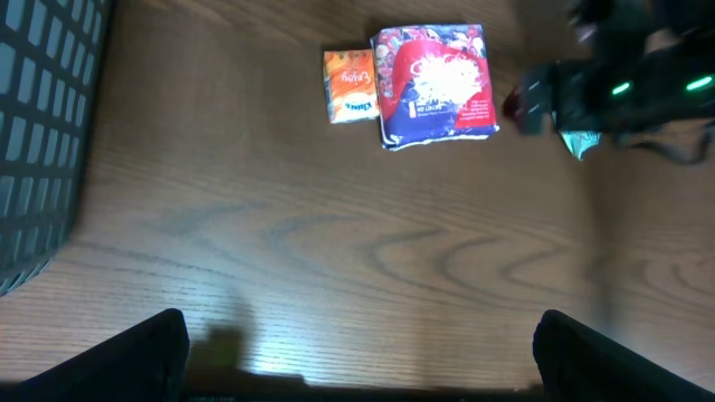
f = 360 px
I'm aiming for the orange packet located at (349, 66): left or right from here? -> left
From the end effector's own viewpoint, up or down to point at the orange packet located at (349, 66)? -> up
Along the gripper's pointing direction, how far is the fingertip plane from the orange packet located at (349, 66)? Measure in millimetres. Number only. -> 343
